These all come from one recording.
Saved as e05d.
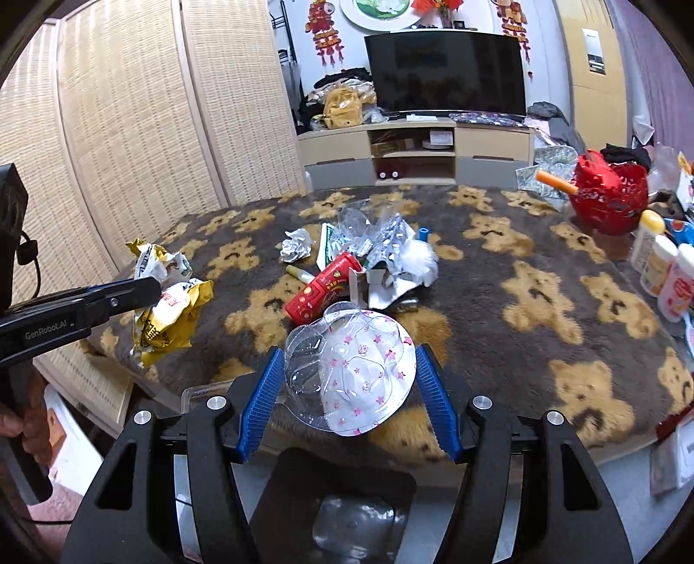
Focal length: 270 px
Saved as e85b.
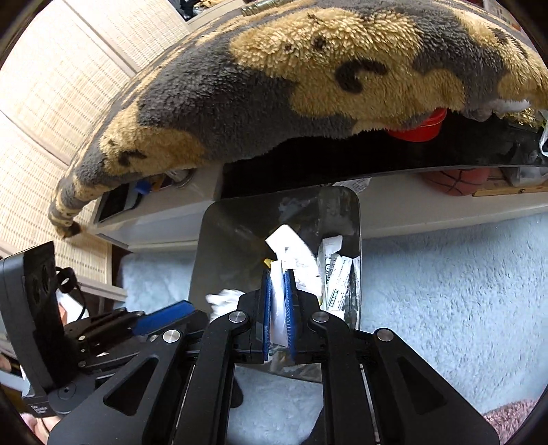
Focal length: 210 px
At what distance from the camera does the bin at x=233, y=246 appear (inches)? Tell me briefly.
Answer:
Approximately 9.5 in.
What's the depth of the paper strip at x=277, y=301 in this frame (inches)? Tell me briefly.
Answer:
Approximately 4.5 in.
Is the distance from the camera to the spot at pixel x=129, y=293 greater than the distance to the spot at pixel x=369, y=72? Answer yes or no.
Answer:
yes
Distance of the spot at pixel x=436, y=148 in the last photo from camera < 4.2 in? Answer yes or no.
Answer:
no
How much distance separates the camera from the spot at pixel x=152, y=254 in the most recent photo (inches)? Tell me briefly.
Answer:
Roughly 24.9 in from the viewpoint.
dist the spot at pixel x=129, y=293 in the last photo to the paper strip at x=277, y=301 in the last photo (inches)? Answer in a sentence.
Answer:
It comes to 30.2 in.
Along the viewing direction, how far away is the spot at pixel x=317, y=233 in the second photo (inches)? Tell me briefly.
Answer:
Around 8.1 in.
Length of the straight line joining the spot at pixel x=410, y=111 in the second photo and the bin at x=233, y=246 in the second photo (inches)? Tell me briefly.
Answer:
Straight line: 8.7 in.
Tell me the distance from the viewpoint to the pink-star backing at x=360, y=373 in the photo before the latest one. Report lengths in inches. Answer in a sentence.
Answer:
The depth is 4.6 in.
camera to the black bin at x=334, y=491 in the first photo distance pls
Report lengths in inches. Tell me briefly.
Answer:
Looks like 6.3 in.
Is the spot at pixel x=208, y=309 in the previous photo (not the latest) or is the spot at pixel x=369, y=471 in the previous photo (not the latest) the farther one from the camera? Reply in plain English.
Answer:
Farther: the spot at pixel x=208, y=309 in the previous photo (not the latest)
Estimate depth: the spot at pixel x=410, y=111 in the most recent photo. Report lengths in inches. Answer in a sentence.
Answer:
It's about 3.9 in away.
